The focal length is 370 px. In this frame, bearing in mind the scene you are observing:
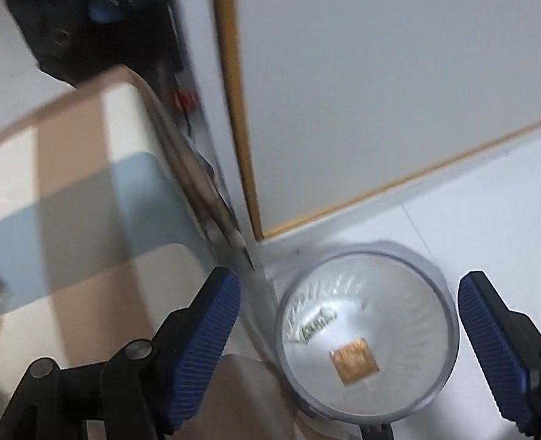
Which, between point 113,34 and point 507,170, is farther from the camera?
point 507,170

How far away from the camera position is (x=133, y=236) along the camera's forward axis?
0.655ft

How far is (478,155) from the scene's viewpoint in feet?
1.926

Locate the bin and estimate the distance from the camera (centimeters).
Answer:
(431, 296), 39.6 centimeters

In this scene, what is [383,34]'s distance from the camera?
0.746 ft

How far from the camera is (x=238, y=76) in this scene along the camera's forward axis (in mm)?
221

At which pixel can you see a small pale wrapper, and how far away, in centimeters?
(317, 319), 54.9 centimeters

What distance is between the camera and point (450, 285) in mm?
602

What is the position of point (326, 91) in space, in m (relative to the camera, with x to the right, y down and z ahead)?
(0.042, -0.100, 0.272)

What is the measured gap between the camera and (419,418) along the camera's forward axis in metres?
0.521

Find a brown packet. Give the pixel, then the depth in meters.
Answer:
[354,361], 0.530 meters

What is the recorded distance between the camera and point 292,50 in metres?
0.218

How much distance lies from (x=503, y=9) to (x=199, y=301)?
0.325 metres

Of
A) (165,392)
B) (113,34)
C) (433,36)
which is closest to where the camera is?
(165,392)

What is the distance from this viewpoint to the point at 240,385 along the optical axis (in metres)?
0.171

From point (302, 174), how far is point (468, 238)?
42.6 centimetres

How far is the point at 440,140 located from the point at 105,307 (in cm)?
45.7

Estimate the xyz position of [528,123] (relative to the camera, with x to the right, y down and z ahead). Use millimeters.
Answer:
(478, -177, 547)

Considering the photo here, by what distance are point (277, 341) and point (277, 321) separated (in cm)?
2.2

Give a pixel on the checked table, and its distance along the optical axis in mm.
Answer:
[109,207], 207 mm

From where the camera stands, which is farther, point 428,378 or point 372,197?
point 372,197
